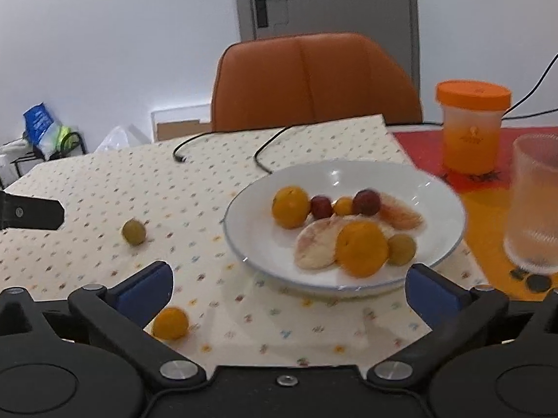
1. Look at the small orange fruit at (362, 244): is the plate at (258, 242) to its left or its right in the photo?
Left.
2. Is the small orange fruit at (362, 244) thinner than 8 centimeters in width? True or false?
True.
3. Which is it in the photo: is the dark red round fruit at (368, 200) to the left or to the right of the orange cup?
Left.
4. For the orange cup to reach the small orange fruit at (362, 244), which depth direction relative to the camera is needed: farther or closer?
Closer.
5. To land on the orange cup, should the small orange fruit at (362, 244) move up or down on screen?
Up.
